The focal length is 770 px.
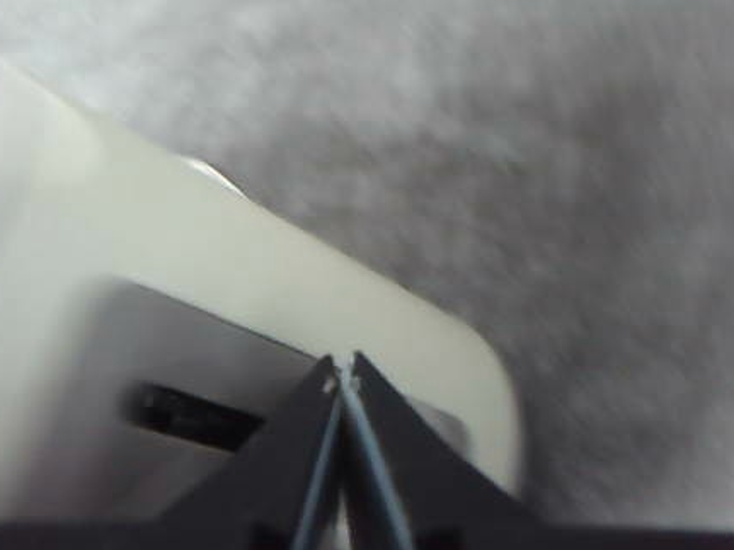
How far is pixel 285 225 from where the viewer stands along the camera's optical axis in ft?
0.55

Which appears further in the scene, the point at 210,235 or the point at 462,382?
the point at 462,382

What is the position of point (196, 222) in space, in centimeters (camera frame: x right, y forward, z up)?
(-3.2, 14.4, 1.0)

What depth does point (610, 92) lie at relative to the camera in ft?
0.86

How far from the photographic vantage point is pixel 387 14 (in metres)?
0.36

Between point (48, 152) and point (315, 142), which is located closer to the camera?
point (48, 152)

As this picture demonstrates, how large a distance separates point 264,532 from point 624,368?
0.18 meters

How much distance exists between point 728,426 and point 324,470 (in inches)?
5.57

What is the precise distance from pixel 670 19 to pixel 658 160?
5.4cm

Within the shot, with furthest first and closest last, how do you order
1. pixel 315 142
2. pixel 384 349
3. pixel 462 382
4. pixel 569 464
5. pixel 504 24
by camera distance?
pixel 315 142, pixel 504 24, pixel 569 464, pixel 462 382, pixel 384 349

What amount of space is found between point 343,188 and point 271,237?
0.18 m

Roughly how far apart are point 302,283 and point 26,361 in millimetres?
61

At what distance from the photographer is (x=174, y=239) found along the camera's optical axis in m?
0.14

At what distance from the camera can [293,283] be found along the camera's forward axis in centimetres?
16.1

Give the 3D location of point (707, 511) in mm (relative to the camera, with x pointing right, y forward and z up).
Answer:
(84, 198, -59)

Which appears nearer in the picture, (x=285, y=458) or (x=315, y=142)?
(x=285, y=458)

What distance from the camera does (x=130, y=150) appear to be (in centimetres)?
13.8

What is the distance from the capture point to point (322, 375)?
120 millimetres

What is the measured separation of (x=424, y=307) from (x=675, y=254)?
7.9 cm

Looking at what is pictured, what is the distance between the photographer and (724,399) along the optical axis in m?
0.20

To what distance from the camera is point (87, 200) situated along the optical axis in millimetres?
126

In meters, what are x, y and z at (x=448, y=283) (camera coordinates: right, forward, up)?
(0.029, 0.276, -0.003)

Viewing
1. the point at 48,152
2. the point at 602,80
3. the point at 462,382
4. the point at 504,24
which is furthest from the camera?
the point at 504,24
